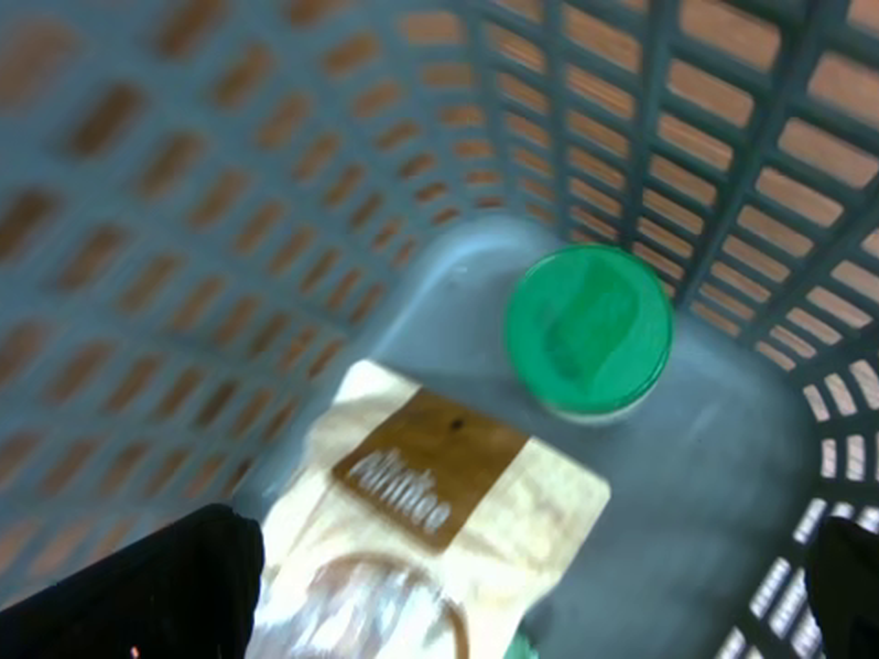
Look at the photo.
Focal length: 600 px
- Would taping a card over the left half of the image leave the green lid mostly uncovered?
- yes
- From which side should air be blown at the green lid to move it away from the photo's middle, left or right?
- left
